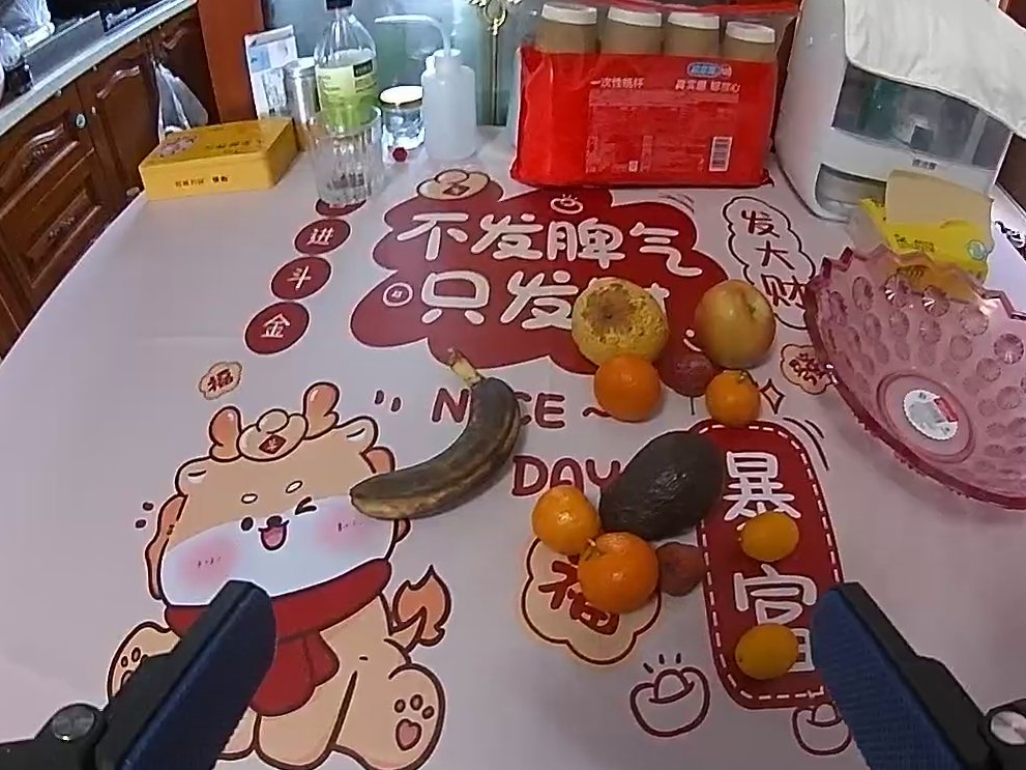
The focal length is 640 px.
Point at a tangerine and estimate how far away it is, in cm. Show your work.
Location: (617, 567)
Edge pixels: (578, 572), (658, 572)
Span in pixels = 658 − 578 = 80 px
Real span ≈ 4.4 cm
Distance = focal length × real span / span in pixels = 640 × 4.4 / 80 = 35.2 cm
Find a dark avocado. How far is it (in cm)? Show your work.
Location: (669, 488)
Edge pixels: (632, 459), (696, 524)
Span in pixels = √((696 − 632)² + (524 − 459)²) = 91 px
Real span ≈ 5.4 cm
Distance = focal length × real span / span in pixels = 640 × 5.4 / 91 = 38.0 cm
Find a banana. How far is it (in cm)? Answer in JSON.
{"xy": [410, 492], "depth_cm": 37.3}
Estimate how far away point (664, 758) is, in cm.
29.5
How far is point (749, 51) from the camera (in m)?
0.571
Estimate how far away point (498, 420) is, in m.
0.407
